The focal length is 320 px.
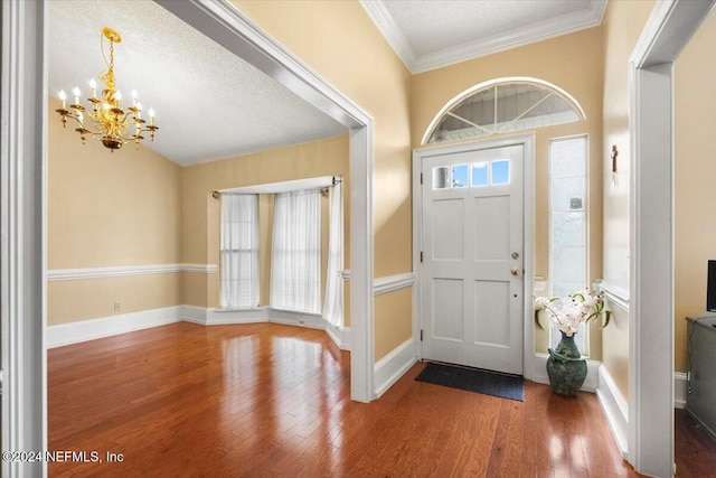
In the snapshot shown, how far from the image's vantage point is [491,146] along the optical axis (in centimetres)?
300

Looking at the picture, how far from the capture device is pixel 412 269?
332cm

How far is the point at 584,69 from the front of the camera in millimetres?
2713

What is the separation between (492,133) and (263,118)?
261 centimetres

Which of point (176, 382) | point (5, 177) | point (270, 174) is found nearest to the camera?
point (5, 177)

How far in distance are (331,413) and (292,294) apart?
285cm

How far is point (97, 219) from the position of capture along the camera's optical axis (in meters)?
4.46

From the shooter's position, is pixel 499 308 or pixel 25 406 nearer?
pixel 25 406

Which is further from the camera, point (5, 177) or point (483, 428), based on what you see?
point (483, 428)

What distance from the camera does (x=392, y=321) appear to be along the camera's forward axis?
289 centimetres

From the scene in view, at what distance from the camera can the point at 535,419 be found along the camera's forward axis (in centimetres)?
222

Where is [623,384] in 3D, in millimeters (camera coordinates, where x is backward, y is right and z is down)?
(-1995, 1646, 901)

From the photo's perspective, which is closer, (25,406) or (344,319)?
(25,406)

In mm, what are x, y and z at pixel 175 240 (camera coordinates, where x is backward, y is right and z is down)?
(-5434, -3086, 19)

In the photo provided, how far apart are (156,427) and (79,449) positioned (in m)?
0.39

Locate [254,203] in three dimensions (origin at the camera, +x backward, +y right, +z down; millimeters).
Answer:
(-5301, -1703, -589)

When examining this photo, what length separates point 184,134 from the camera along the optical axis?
14.8 feet

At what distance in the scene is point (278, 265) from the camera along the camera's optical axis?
5.23m

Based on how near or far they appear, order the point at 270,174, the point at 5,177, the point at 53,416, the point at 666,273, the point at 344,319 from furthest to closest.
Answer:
1. the point at 270,174
2. the point at 344,319
3. the point at 53,416
4. the point at 666,273
5. the point at 5,177

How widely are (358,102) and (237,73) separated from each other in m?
1.58

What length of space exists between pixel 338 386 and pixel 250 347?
5.20ft

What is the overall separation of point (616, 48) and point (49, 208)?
19.5ft

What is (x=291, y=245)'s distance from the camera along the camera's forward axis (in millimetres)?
5082
